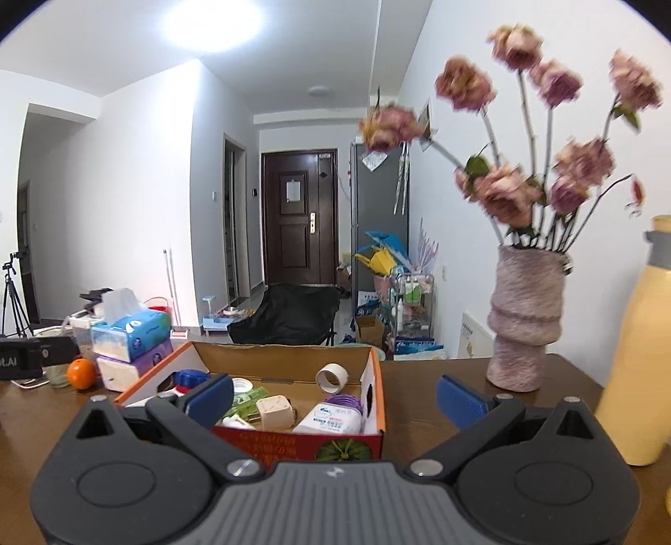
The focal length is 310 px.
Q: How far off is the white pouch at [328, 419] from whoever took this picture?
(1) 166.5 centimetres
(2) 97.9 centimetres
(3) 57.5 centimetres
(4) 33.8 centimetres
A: 4
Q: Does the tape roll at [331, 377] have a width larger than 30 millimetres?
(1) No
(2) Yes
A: 2
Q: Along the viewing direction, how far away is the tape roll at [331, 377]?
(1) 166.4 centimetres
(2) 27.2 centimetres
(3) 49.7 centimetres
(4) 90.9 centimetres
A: 3
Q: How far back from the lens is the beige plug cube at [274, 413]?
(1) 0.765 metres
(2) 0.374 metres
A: 2
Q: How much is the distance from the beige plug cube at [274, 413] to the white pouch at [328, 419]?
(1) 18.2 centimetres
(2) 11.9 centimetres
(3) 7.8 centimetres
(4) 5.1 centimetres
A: 3
